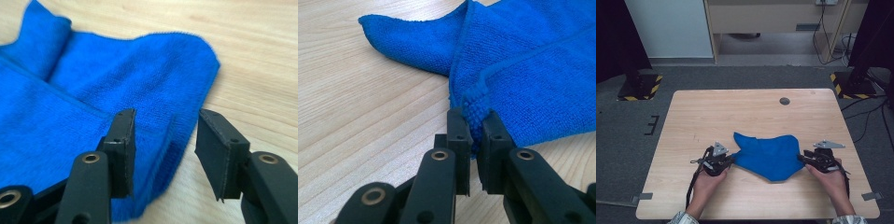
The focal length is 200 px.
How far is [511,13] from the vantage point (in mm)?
200

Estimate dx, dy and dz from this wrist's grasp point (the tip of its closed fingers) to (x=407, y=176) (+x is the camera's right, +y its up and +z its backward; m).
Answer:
(-0.035, -0.031, -0.008)

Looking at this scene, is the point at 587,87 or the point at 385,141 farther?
the point at 587,87

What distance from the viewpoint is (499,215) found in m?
0.11

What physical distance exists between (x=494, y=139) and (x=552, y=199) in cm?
2.9

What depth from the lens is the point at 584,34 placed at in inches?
7.78

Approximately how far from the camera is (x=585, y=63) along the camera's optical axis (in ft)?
0.57

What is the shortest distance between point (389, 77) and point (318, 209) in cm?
9.8

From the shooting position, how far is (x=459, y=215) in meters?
0.11

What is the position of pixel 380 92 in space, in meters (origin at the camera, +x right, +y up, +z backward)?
(-0.050, 0.014, -0.151)

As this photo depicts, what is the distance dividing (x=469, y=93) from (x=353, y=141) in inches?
3.29

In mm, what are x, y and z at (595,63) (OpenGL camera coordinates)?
(132, 43, -177)

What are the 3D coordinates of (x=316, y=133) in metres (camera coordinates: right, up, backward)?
(-0.085, -0.014, -0.132)

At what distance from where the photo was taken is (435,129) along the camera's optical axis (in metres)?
0.14

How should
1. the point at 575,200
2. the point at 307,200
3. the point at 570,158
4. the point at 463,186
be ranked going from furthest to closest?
the point at 570,158, the point at 307,200, the point at 463,186, the point at 575,200

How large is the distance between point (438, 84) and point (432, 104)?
0.02 meters

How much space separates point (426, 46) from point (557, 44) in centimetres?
12.1

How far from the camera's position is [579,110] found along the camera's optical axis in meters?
0.13

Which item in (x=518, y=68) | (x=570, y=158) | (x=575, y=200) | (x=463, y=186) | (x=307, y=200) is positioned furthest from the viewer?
(x=518, y=68)

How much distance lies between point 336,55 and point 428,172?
0.490ft

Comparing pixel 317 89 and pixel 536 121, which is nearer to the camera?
pixel 536 121

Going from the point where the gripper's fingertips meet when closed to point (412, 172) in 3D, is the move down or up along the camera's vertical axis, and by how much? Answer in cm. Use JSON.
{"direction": "down", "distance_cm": 3.0}

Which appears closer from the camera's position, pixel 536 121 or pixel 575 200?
pixel 575 200

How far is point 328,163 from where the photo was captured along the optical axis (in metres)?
0.12

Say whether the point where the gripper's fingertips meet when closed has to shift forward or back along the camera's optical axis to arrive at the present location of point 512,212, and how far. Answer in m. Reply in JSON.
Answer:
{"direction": "back", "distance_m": 0.045}

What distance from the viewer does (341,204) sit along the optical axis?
11.2 cm

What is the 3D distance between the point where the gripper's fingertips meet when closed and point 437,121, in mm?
33
